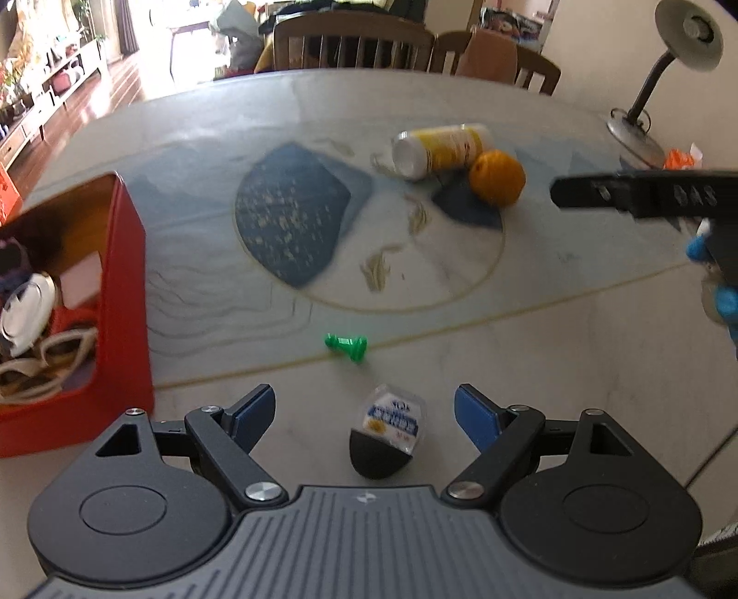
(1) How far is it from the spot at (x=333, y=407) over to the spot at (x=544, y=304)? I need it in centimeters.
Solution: About 18.3 centimeters.
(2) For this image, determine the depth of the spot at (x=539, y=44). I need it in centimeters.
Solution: About 219.3 centimeters.
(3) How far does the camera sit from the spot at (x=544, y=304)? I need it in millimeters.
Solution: About 251 millimeters.
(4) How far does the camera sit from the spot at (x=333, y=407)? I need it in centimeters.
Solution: About 19.3 centimeters.
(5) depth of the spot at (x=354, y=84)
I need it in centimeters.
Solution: About 42.8 centimeters.
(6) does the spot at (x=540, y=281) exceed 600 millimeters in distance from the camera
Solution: Nope.
